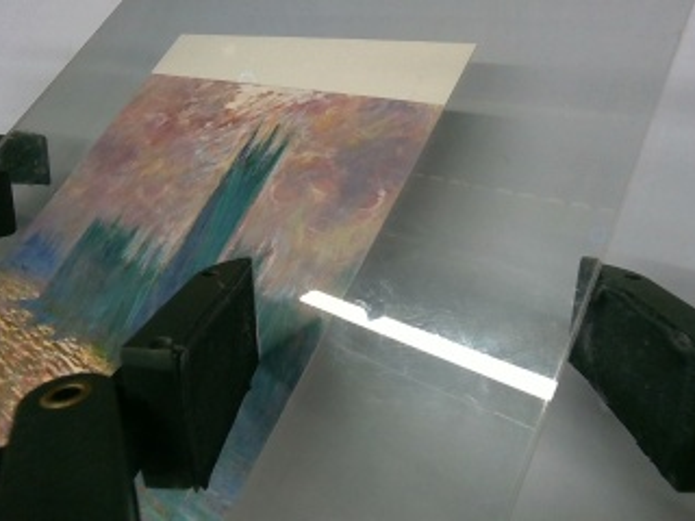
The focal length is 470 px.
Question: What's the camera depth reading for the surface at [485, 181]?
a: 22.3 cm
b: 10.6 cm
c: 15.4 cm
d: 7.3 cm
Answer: b

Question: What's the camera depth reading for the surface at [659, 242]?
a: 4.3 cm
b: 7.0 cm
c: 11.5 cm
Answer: c

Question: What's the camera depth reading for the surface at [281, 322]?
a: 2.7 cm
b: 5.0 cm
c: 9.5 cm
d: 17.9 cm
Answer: c

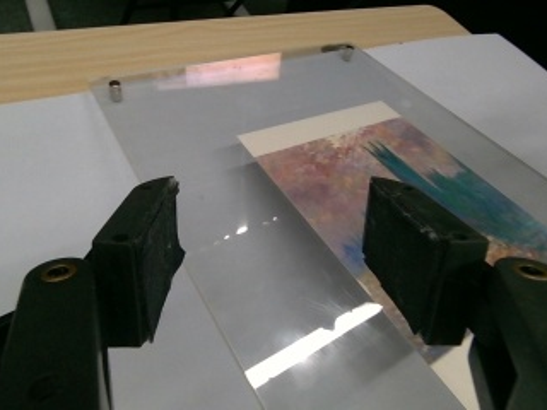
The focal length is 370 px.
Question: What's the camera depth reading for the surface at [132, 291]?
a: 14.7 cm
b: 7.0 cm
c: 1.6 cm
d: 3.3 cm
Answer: b

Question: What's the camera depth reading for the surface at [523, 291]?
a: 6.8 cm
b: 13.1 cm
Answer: a

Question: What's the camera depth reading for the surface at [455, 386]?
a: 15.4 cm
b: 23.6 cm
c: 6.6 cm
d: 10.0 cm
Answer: a

